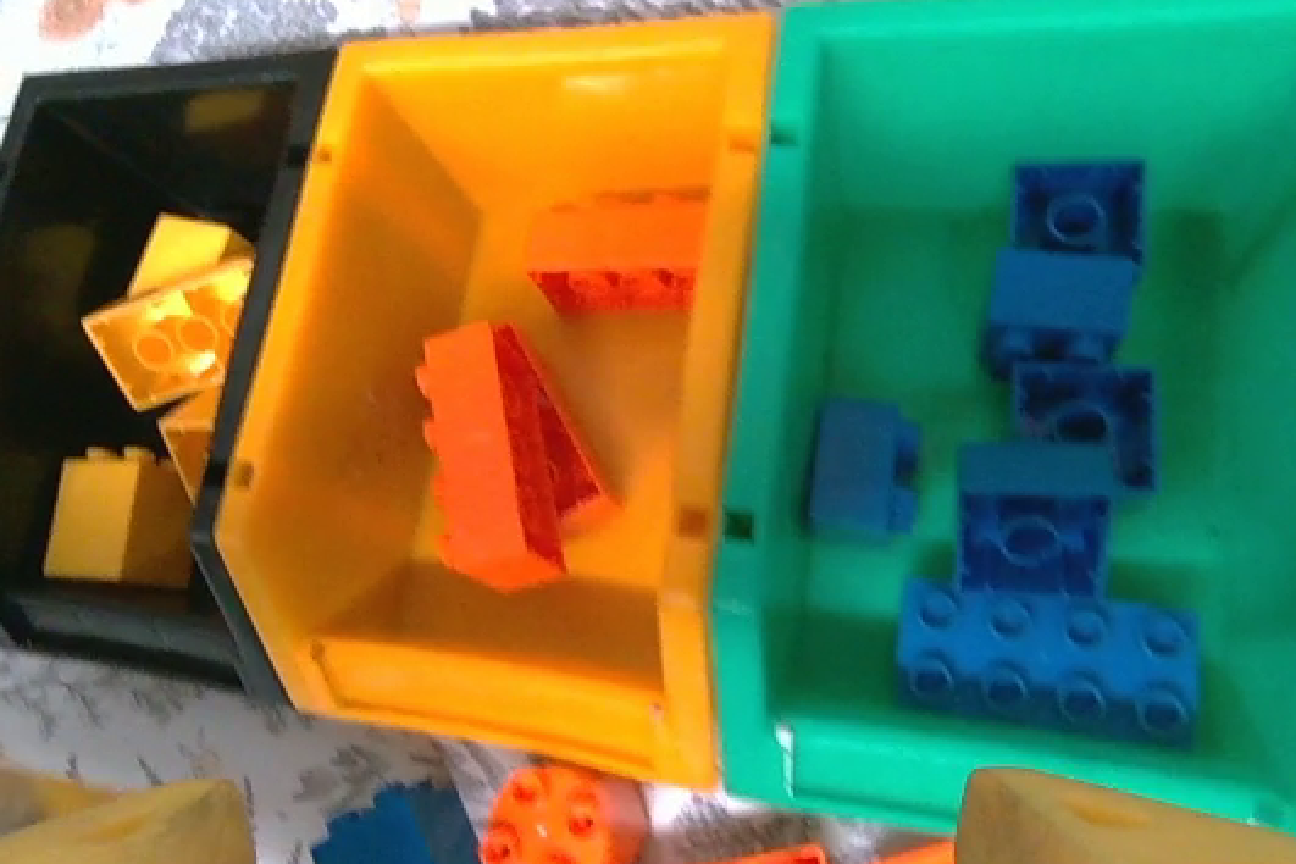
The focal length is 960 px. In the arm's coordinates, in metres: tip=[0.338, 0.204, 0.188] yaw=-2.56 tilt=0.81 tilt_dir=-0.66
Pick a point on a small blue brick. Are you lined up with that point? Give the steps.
Small blue brick: pixel (1082, 665)
Going straight down, the gripper lands at: (793, 788)
Error right in the image: about 0.066 m
Error up in the image: about 0.025 m
Image right, in the arm's axes = (cos(yaw), sin(yaw)) = (cos(-2.56), sin(-2.56)) = (-0.836, -0.549)
Image up, in the arm's axes = (-sin(yaw), cos(yaw)) = (0.549, -0.836)
Move = error right * image right + error up * image up = 0.066 * (-0.836, -0.549) + 0.025 * (0.549, -0.836) = (-0.041, -0.057) m
Target = tip + move = (0.338, 0.204) + (-0.041, -0.057) = (0.297, 0.147) m
Distance to move = sqrt((-0.041)^2 + (-0.057)^2) = 0.070 m
Lined up (within 0.02 m)? 0.070 >= 0.02, so no
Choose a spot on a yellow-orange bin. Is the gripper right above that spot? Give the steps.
Yellow-orange bin: pixel (452, 137)
Going straight down, the gripper lands at: (793, 788)
Error right in the image: about -0.080 m
Error up in the image: about 0.180 m
Image right, in the arm's axes = (cos(yaw), sin(yaw)) = (cos(-2.56), sin(-2.56)) = (-0.836, -0.549)
Image up, in the arm's axes = (-sin(yaw), cos(yaw)) = (0.549, -0.836)
Move = error right * image right + error up * image up = -0.080 * (-0.836, -0.549) + 0.180 * (0.549, -0.836) = (0.166, -0.107) m
Target = tip + move = (0.338, 0.204) + (0.166, -0.107) = (0.504, 0.097) m
Distance to move = sqrt(0.166^2 + (-0.107)^2) = 0.197 m
Lined up (within 0.02 m)? 0.197 >= 0.02, so no
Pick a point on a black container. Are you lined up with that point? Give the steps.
Black container: pixel (111, 150)
Going straight down, the gripper lands at: (793, 788)
Error right in the image: about -0.209 m
Error up in the image: about 0.205 m
Image right, in the arm's axes = (cos(yaw), sin(yaw)) = (cos(-2.56), sin(-2.56)) = (-0.836, -0.549)
Image up, in the arm's axes = (-sin(yaw), cos(yaw)) = (0.549, -0.836)
Move = error right * image right + error up * image up = -0.209 * (-0.836, -0.549) + 0.205 * (0.549, -0.836) = (0.287, -0.057) m
Target = tip + move = (0.338, 0.204) + (0.287, -0.057) = (0.625, 0.147) m
Distance to move = sqrt(0.287^2 + (-0.057)^2) = 0.293 m
Lined up (within 0.02 m)? 0.293 >= 0.02, so no
